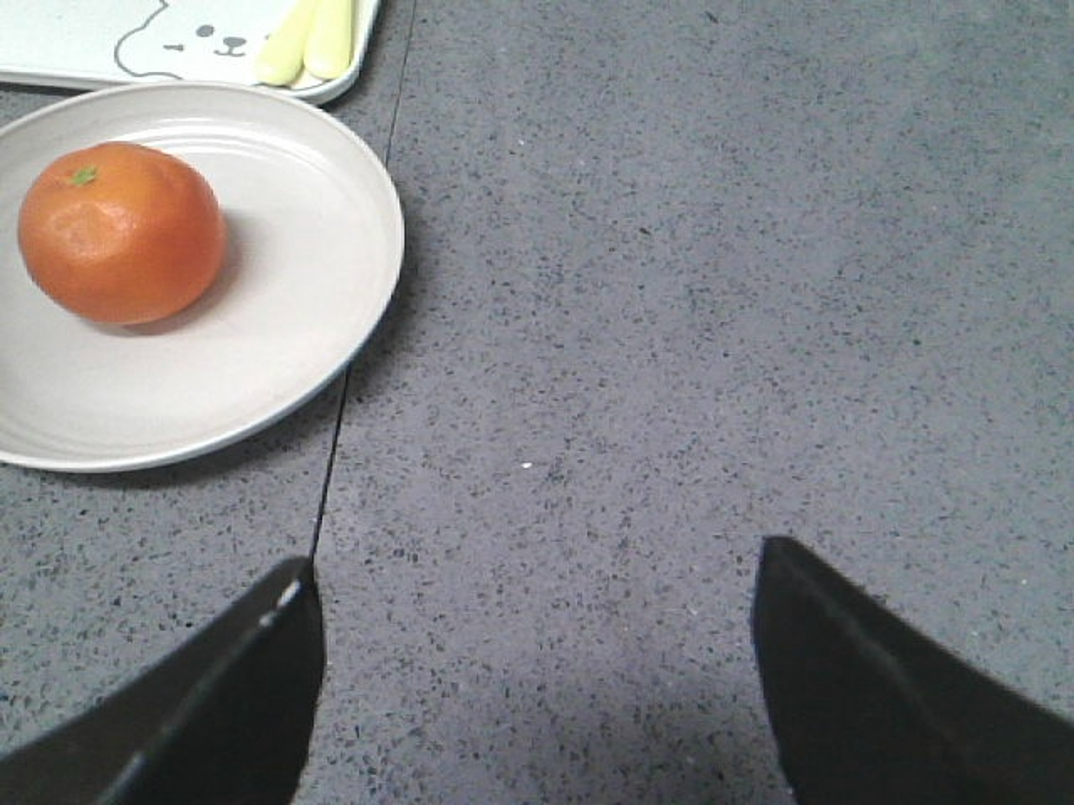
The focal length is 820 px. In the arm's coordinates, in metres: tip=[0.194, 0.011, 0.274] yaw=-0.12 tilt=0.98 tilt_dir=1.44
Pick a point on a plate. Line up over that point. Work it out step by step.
Plate: pixel (98, 398)
Spot straight below the gripper: (545, 803)
Error right in the picture ≈ -0.167 m
Error up in the picture ≈ 0.137 m
Picture right, in the arm's axes = (cos(yaw), sin(yaw)) = (cos(-0.12), sin(-0.12)) = (0.993, -0.120)
Picture up, in the arm's axes = (-sin(yaw), cos(yaw)) = (0.120, 0.993)
Move = error right × picture right + error up × picture up = -0.167 × (0.993, -0.120) + 0.137 × (0.120, 0.993) = (-0.149, 0.156) m
Target = tip + move = (0.194, 0.011) + (-0.149, 0.156) = (0.045, 0.167) m
Length of the move = √((-0.149)² + 0.156²) = 0.216 m
Lined up before the move (within 0.02 m)? 0.216 ≥ 0.02, so no
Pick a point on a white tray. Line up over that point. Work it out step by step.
White tray: pixel (57, 42)
Spot straight below the gripper: (545, 803)
Error right in the picture ≈ -0.245 m
Error up in the picture ≈ 0.352 m
Picture right, in the arm's axes = (cos(yaw), sin(yaw)) = (cos(-0.12), sin(-0.12)) = (0.993, -0.120)
Picture up, in the arm's axes = (-sin(yaw), cos(yaw)) = (0.120, 0.993)
Move = error right × picture right + error up × picture up = -0.245 × (0.993, -0.120) + 0.352 × (0.120, 0.993) = (-0.201, 0.379) m
Target = tip + move = (0.194, 0.011) + (-0.201, 0.379) = (-0.007, 0.390) m
Length of the move = √((-0.201)² + 0.379²) = 0.429 m
Lined up before the move (within 0.02 m)? 0.429 ≥ 0.02, so no
